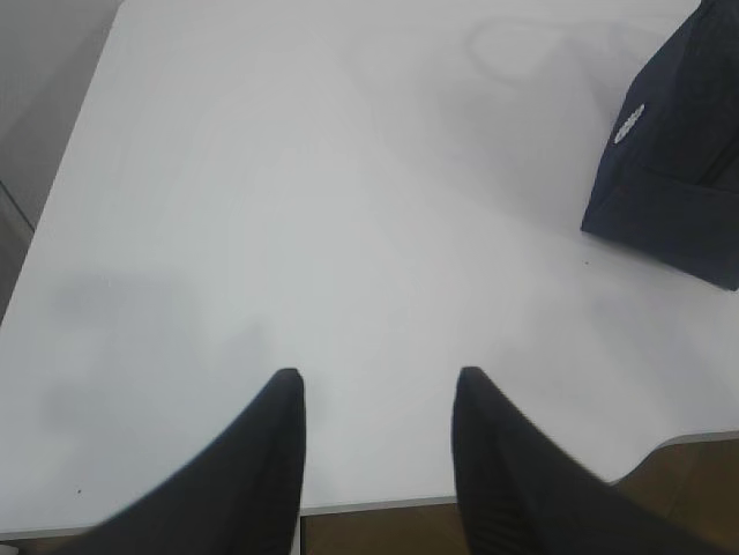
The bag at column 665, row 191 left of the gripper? No.
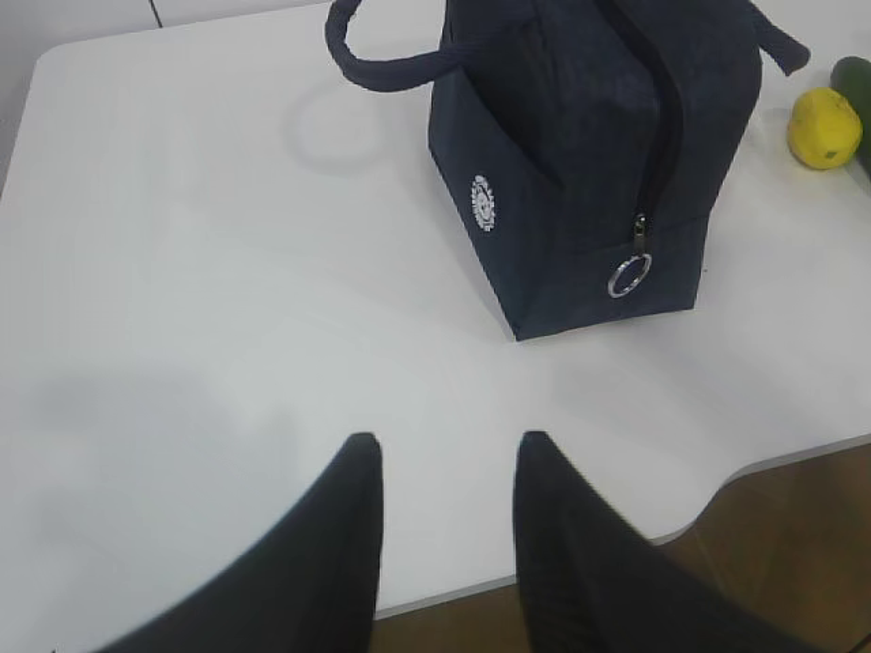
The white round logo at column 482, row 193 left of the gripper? No.
